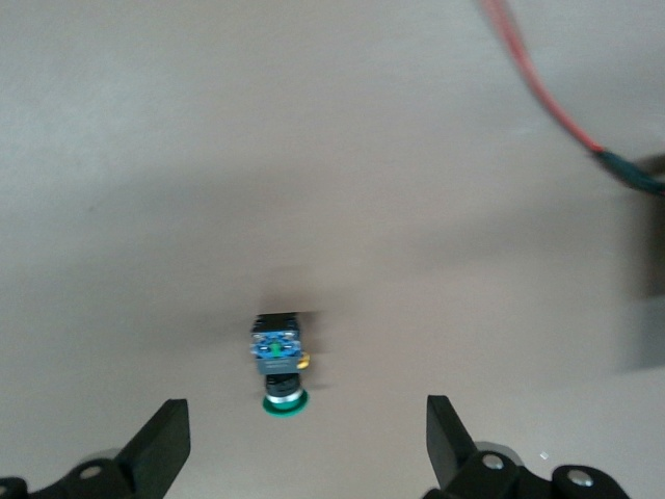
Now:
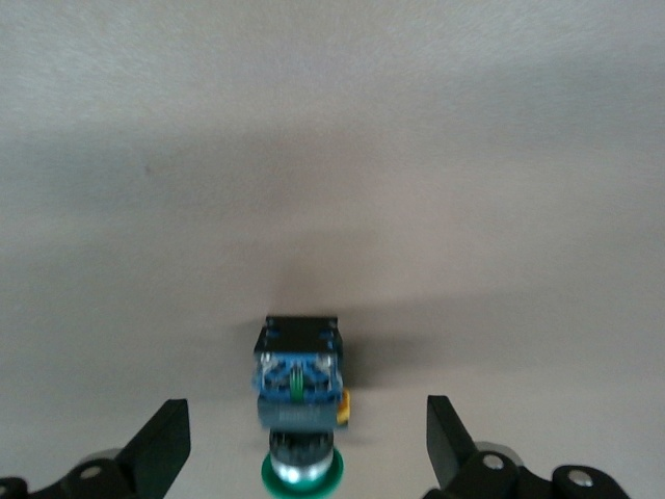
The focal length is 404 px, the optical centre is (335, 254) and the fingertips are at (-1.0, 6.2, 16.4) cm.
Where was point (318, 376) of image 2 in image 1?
[287, 343]
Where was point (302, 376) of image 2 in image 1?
[279, 343]
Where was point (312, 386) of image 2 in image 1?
[285, 348]
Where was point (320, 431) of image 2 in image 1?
[292, 372]
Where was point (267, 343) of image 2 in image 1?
[258, 328]
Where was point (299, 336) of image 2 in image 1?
[275, 323]
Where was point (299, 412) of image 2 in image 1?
[279, 363]
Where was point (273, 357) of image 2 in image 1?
[261, 334]
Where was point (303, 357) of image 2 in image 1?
[278, 333]
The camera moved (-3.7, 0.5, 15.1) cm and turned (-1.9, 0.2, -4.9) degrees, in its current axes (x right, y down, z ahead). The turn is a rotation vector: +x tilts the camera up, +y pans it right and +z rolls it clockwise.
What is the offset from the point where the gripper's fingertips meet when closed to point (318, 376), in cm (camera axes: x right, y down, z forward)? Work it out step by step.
Match in image 1: (287, 343)
Lens distortion: small
With the camera's turn undone = (287, 343) rotated by (1.9, -0.2, 4.9) degrees = (279, 325)
Shift in y = 325 - 376 = -51 px
Pixels from centre = 325 - 254 = 71 px
Depth = (focal length * move down - pixels from centre * move ahead) / shift = (404 * 0.5 - 71 * 15.1) / (-51) = (202 - 1072.1) / (-51) = -870.1 / (-51) = 17.1 cm
Right of the camera = (x - centre x) * depth / focal length = (318 - 335) * 17.1 / 404 = -0.7 cm
Down from the camera = (y - centre y) * depth / focal length = (376 - 254) * 17.1 / 404 = 5.2 cm
Offset = (right, down, depth) - fingertips = (-0.7, 5.2, 17.1) - (-1.0, 6.2, 16.4) = (0.3, -1.0, 0.7) cm
Between the fingers? maybe
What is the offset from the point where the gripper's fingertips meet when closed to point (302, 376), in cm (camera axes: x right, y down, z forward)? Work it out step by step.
Match in image 1: (279, 343)
Lens distortion: small
With the camera's turn undone = (279, 343) rotated by (1.9, -0.2, 4.9) degrees = (271, 324)
Shift in y = 324 - 376 = -52 px
Pixels from centre = 324 - 254 = 70 px
Depth = (focal length * move down - pixels from centre * move ahead) / shift = (404 * 0.5 - 70 * 15.1) / (-52) = (202 - 1057) / (-52) = -855 / (-52) = 16.4 cm
Right of the camera = (x - centre x) * depth / focal length = (302 - 335) * 16.4 / 404 = -1.3 cm
Down from the camera = (y - centre y) * depth / focal length = (376 - 254) * 16.4 / 404 = 5.0 cm
Offset = (right, down, depth) - fingertips = (-1.3, 5.0, 16.4) - (-1.0, 6.2, 16.4) = (-0.3, -1.2, 0.0) cm
Between the fingers? maybe
